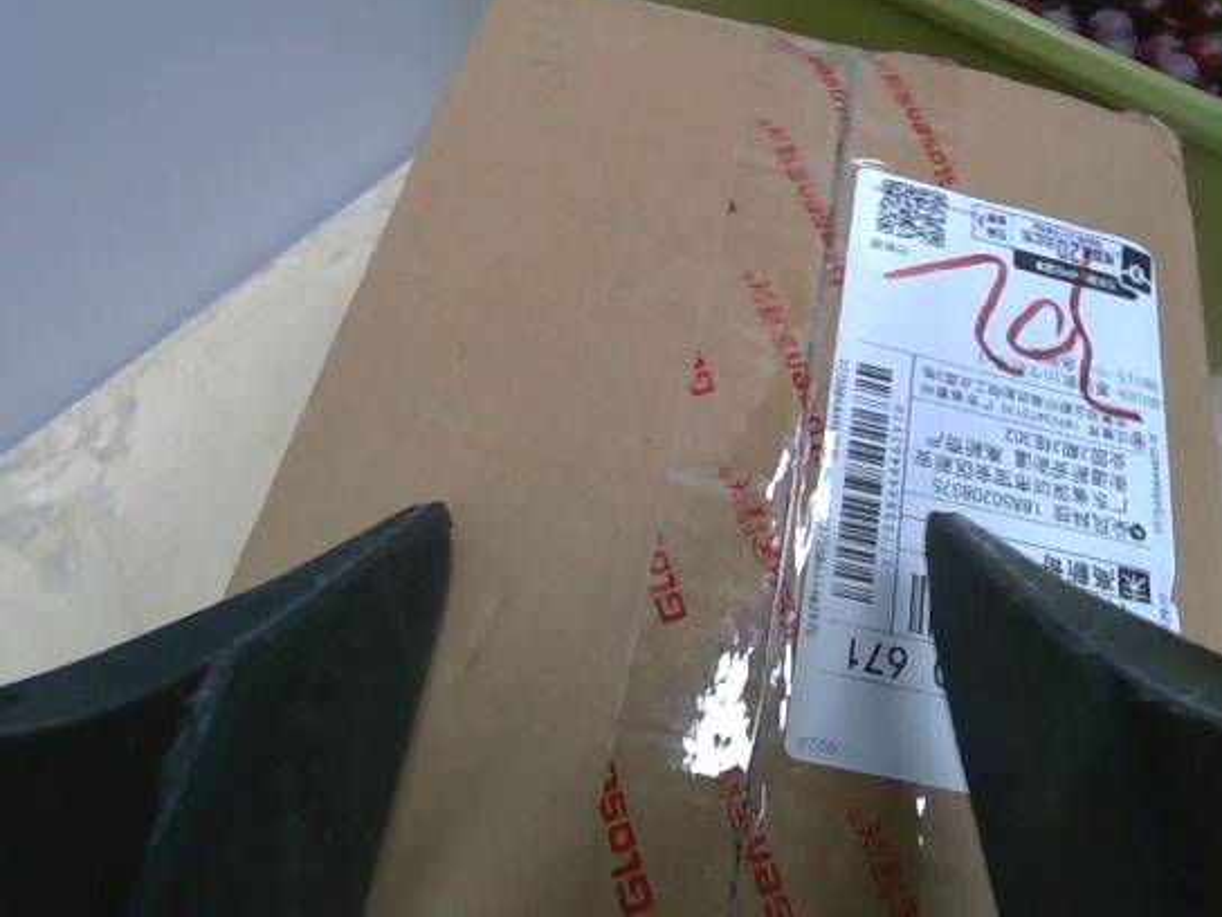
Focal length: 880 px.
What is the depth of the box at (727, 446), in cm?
17.7
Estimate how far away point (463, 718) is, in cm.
13.7
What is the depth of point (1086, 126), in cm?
22.2
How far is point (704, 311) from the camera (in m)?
0.177
